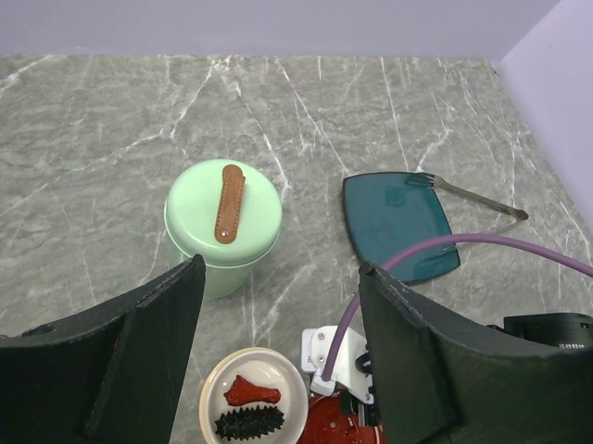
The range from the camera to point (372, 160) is 63.2 centimetres.
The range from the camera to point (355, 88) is 69.1 centimetres.
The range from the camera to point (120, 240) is 44.8 centimetres.
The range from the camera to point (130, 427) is 8.7 centimetres.
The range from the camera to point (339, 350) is 31.9 centimetres.
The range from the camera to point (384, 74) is 73.5 centimetres.
